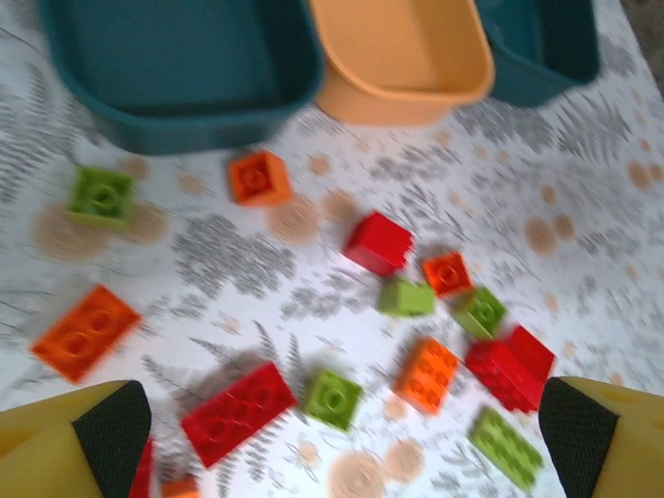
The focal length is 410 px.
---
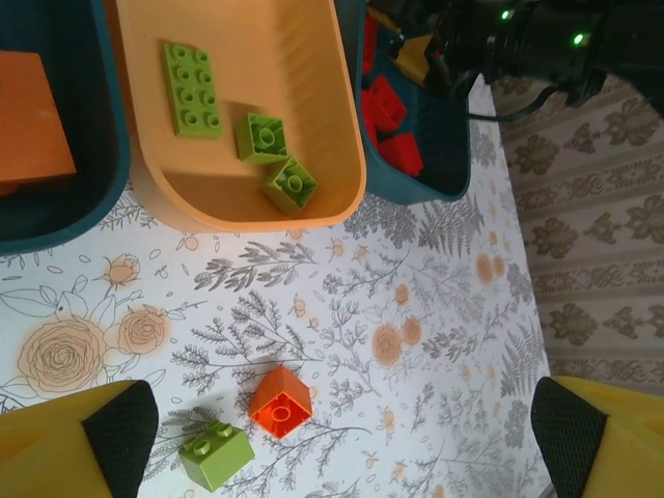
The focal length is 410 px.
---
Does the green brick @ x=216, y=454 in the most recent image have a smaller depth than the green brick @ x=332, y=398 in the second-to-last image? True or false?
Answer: True.
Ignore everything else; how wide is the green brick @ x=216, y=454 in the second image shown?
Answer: 42 mm.
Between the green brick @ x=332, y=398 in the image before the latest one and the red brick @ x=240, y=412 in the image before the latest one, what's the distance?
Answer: 61 mm.
